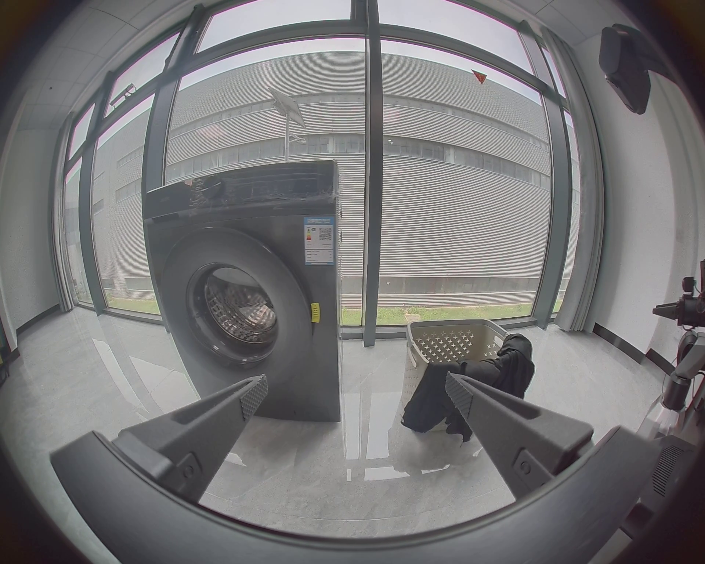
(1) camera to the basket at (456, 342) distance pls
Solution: Approximately 705mm.
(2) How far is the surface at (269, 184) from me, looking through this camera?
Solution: Approximately 371mm.
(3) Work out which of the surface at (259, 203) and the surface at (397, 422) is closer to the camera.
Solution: The surface at (259, 203).
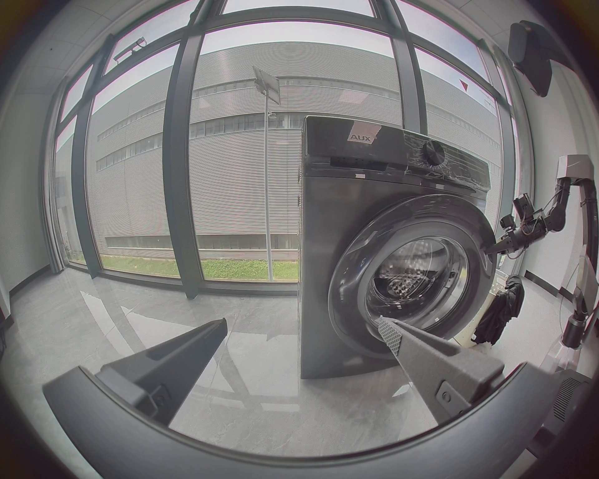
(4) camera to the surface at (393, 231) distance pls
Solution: Approximately 309mm.
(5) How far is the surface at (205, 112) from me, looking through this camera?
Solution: Approximately 772mm.
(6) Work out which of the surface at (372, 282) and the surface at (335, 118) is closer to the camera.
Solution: The surface at (335, 118).
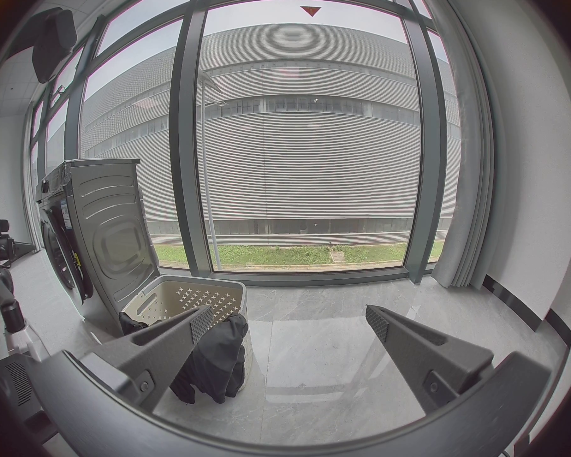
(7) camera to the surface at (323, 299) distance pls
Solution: Approximately 911mm.
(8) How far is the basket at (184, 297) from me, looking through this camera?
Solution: Approximately 566mm.
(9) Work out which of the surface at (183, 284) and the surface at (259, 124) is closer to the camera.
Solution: The surface at (183, 284).
